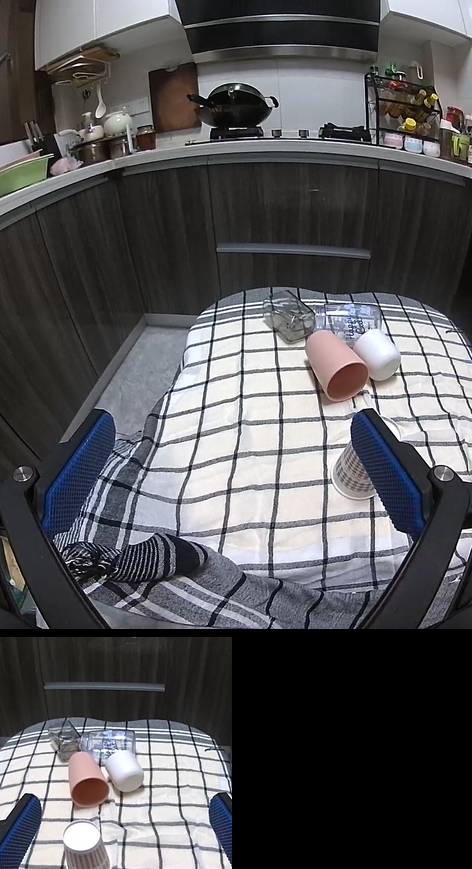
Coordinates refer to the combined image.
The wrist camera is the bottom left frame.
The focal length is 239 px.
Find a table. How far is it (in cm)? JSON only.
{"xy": [24, 775], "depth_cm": 51.4}
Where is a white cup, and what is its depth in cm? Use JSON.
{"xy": [125, 772], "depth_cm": 45.6}
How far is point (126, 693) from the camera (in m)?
1.123
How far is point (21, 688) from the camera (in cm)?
113.8
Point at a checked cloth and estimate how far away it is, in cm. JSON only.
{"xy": [160, 852], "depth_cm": 36.1}
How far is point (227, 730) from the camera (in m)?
1.180
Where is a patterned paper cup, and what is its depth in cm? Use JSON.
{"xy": [85, 852], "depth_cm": 27.3}
